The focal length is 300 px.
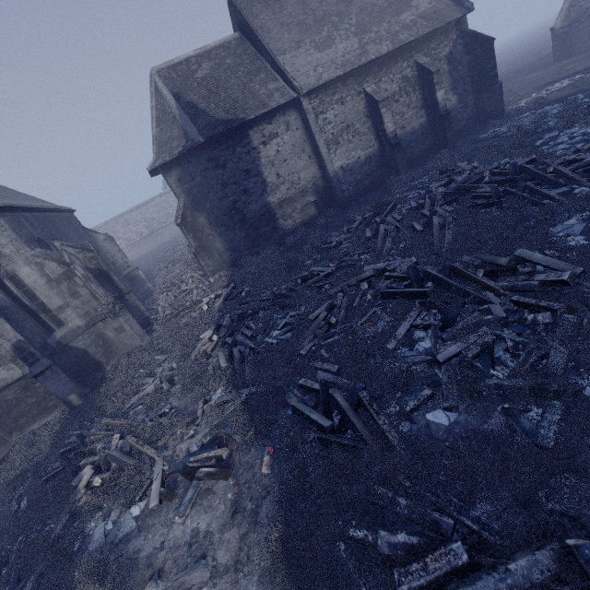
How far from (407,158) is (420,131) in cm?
195

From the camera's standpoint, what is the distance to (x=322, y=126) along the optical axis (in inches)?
686

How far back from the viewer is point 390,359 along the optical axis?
6.39m

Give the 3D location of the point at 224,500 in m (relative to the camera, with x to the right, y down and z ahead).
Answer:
(-1.33, 3.86, 5.55)

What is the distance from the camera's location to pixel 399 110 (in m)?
19.1

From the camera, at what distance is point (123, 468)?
7.30 metres

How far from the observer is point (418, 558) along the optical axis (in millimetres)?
3367

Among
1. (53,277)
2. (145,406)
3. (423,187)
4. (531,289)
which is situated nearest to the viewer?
(531,289)

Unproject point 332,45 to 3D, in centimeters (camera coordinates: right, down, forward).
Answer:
(220, -1470, 1739)

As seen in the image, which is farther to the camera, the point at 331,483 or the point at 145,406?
the point at 145,406

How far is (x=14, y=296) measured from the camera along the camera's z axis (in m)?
11.2

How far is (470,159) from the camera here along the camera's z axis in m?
16.3

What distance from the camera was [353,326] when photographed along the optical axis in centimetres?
795

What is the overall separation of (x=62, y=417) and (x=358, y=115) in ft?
70.0

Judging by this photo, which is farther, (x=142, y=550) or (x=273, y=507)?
(x=142, y=550)

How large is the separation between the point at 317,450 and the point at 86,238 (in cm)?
2071

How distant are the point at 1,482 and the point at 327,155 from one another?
20.0 meters

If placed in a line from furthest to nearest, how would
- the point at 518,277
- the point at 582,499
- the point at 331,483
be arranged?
1. the point at 518,277
2. the point at 331,483
3. the point at 582,499

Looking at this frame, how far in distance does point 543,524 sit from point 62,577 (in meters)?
7.89

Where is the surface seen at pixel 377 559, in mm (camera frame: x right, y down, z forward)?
(1033, 3307, 3693)

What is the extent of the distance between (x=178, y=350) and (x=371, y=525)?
9324 millimetres

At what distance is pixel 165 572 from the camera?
490 centimetres

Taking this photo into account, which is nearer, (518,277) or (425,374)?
(425,374)
